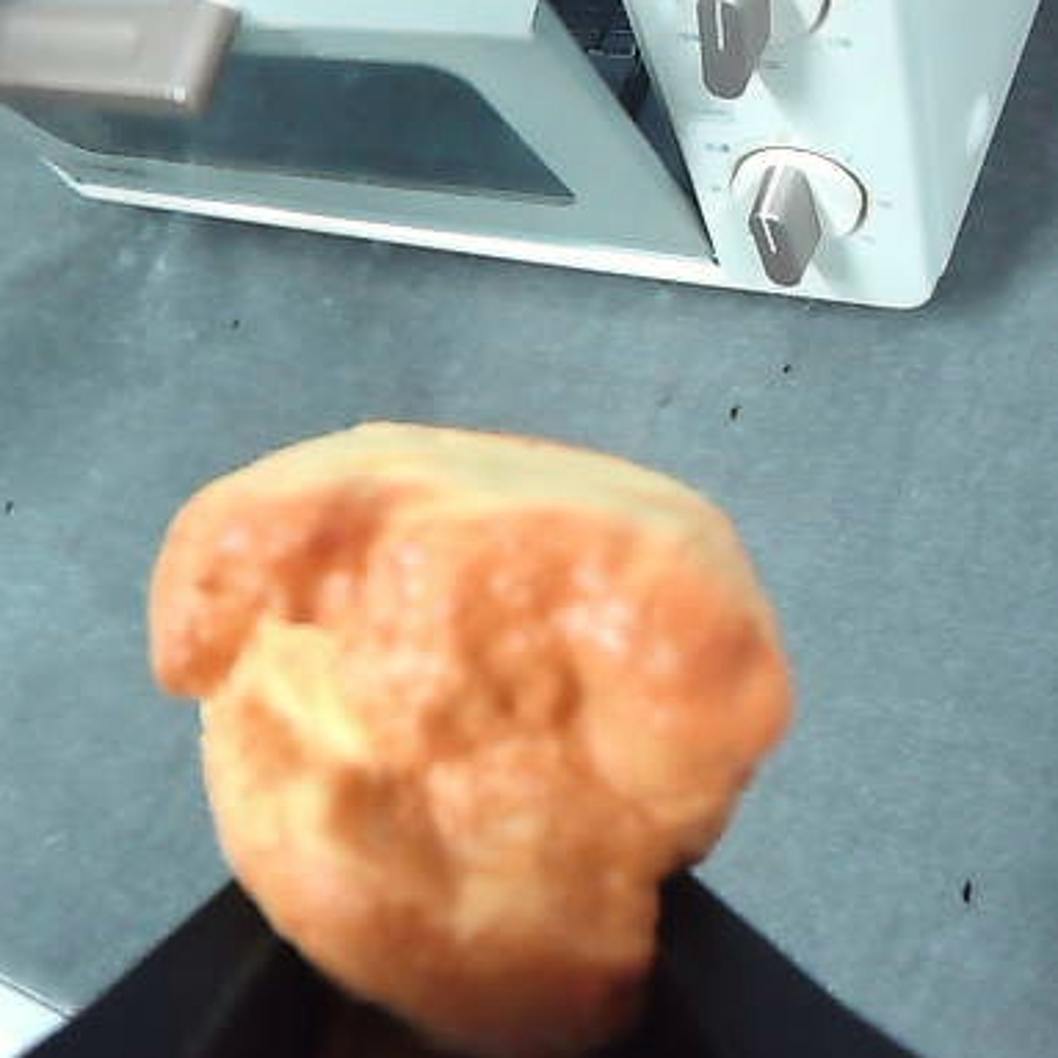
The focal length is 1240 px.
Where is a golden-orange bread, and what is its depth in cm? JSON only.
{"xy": [476, 703], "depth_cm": 8.5}
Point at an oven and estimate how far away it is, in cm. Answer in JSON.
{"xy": [929, 67], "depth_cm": 29.4}
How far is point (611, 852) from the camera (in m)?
0.086
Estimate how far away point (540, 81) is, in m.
0.326
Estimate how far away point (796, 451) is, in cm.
39.7
